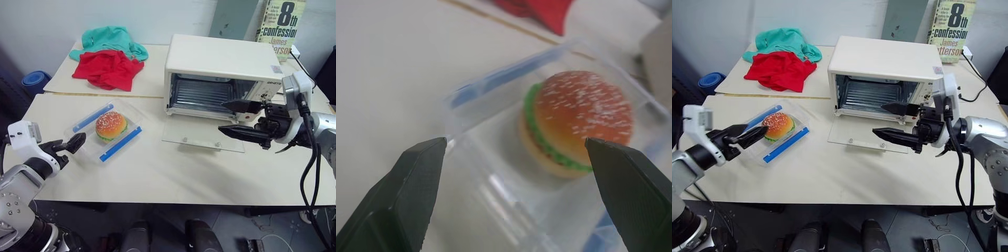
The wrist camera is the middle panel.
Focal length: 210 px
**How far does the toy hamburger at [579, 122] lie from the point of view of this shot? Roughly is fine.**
14cm

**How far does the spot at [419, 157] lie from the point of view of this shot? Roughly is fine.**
7cm

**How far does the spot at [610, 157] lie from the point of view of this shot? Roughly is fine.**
8cm

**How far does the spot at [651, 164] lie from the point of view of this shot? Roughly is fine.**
7cm

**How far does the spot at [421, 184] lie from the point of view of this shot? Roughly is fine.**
7cm

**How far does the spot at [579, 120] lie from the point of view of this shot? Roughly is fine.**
14cm

